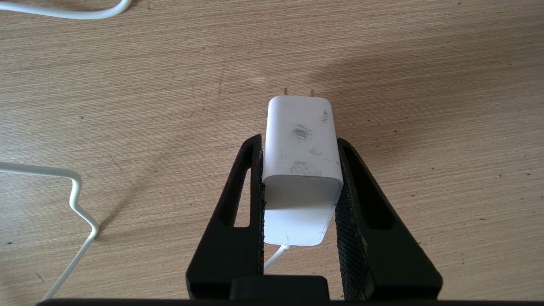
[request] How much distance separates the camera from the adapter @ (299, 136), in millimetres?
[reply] 113 millimetres
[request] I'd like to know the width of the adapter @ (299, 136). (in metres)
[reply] 0.030 metres
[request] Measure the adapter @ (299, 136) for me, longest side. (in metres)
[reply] 0.072 metres
